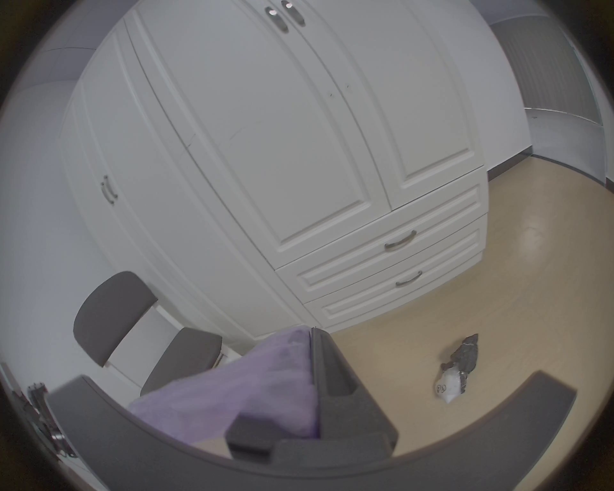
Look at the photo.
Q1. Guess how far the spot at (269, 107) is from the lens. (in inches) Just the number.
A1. 12.3

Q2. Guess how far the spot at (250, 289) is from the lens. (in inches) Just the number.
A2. 22.5

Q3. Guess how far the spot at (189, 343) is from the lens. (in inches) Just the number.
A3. 16.9

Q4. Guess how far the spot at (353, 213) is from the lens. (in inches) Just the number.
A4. 17.4

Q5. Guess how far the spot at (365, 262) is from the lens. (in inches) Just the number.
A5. 20.4

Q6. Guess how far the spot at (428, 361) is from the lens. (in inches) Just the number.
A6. 16.3

